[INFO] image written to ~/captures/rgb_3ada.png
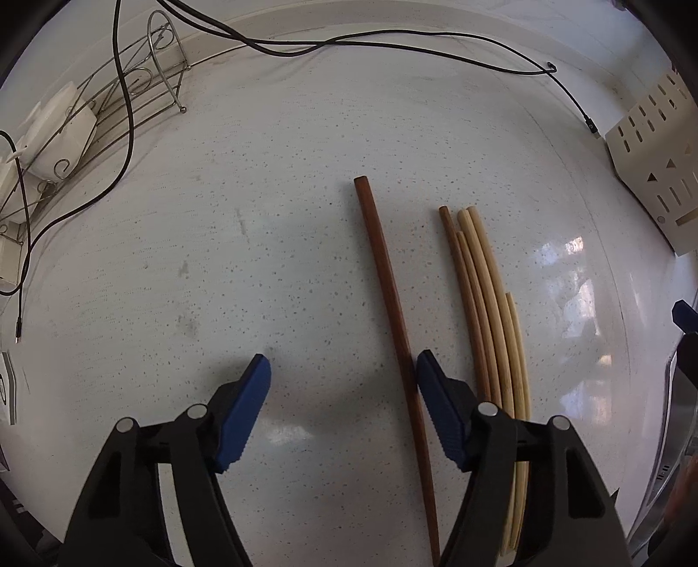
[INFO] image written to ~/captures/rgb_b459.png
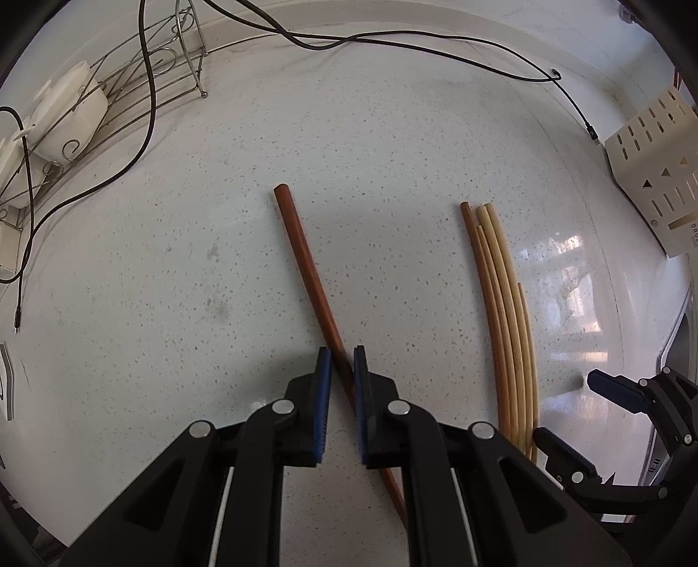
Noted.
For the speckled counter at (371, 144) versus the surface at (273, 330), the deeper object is the speckled counter at (371, 144).
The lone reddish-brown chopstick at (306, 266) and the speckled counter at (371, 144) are 9.1 centimeters apart.
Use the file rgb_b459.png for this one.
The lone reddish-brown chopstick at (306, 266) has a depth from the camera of 13.7 centimeters.
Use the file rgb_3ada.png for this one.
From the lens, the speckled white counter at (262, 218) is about 13.9 centimeters away.
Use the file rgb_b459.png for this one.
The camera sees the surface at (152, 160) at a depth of 14.6 centimeters.
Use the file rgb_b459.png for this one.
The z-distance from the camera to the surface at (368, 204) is 14.6 centimeters.
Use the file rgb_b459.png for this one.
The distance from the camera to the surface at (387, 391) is 8.9 centimeters.
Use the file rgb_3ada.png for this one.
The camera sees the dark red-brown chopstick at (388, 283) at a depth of 13.2 centimeters.
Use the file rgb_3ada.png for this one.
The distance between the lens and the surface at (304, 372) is 12.5 centimeters.
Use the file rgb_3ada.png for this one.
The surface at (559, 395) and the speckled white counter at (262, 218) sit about 21.1 centimeters from each other.
